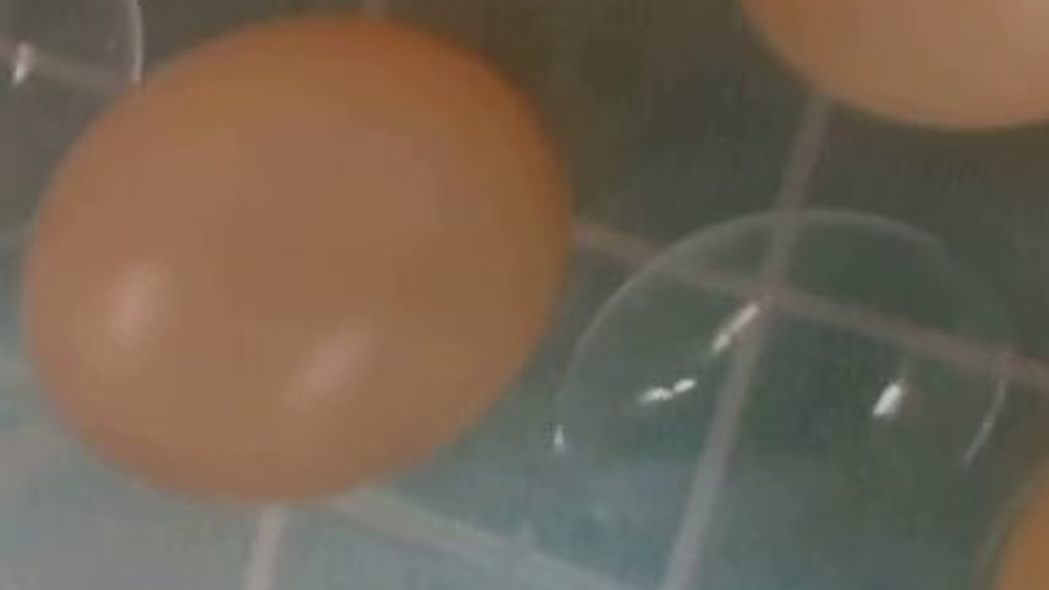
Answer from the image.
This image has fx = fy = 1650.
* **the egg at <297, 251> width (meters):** 0.049
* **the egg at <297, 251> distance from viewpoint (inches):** 5.7
